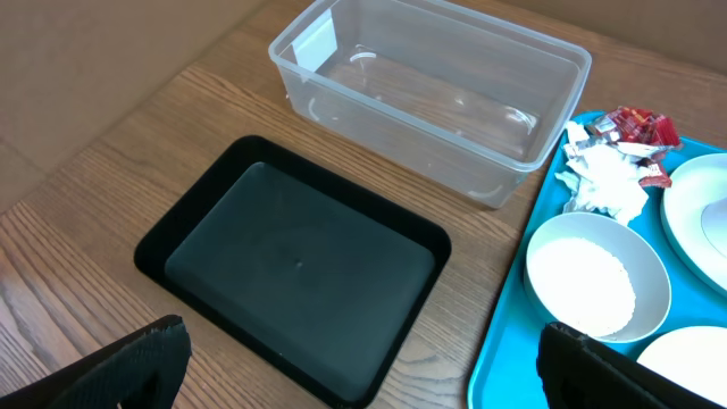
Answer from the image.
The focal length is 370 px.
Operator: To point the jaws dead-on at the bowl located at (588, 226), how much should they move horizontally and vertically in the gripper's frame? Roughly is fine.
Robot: right 220 millimetres / down 105 millimetres
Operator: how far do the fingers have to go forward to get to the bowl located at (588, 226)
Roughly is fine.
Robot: approx. 244 millimetres
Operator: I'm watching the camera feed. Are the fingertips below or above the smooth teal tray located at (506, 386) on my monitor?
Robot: above
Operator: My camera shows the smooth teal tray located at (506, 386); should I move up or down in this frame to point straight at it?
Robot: down
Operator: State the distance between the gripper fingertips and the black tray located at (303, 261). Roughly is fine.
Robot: approx. 303 millimetres
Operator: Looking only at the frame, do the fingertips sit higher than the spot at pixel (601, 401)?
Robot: yes
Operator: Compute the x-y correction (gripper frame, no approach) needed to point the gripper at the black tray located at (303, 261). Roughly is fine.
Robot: left 65 millimetres / down 153 millimetres
